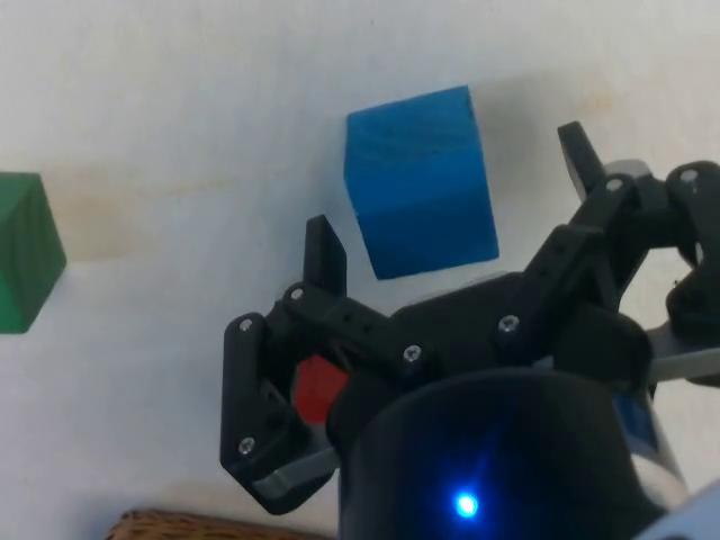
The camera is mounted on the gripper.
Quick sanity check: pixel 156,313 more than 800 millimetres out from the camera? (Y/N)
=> N.
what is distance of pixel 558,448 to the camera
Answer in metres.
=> Approx. 0.108 metres.
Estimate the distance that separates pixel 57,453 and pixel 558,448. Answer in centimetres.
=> Approx. 38.4 centimetres.
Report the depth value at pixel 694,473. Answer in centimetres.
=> Approx. 42.5 centimetres.
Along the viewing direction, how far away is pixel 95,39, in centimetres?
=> Approx. 25.9 centimetres.
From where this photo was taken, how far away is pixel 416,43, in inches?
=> Approx. 10.2 inches.
